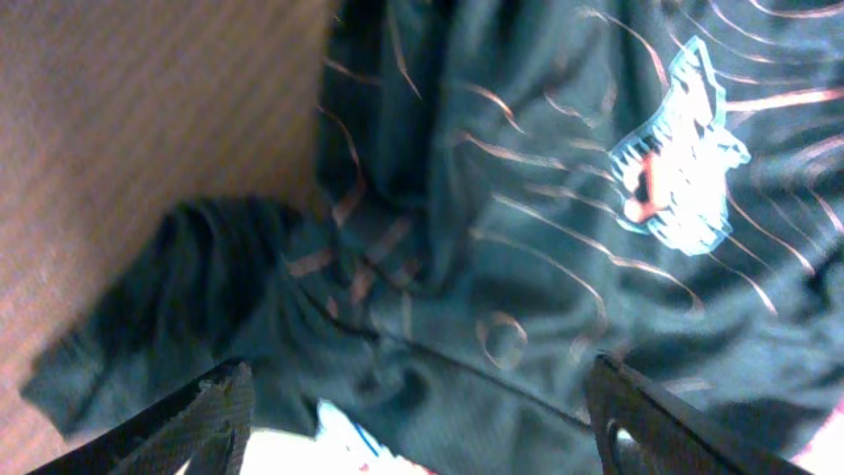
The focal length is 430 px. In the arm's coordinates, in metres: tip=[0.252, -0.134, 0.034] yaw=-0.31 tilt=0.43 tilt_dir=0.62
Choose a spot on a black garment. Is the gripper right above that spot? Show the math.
Black garment: at (429, 309)
Where the gripper would land: (383, 335)
Error right in the picture ≈ 0.015 m
Error up in the picture ≈ 0.007 m
Picture right, in the arm's axes = (cos(yaw), sin(yaw)) = (cos(-0.31), sin(-0.31)) = (0.952, -0.305)
Picture up, in the arm's axes = (-sin(yaw), cos(yaw)) = (0.305, 0.952)
Move = error right × picture right + error up × picture up = 0.015 × (0.952, -0.305) + 0.007 × (0.305, 0.952) = (0.016, 0.002) m
Target = tip + move = (0.252, -0.134) + (0.016, 0.002) = (0.268, -0.132) m
Length of the move = √(0.016² + 0.002²) = 0.016 m
Lined up (within 0.02 m)? 0.016 < 0.02, so yes
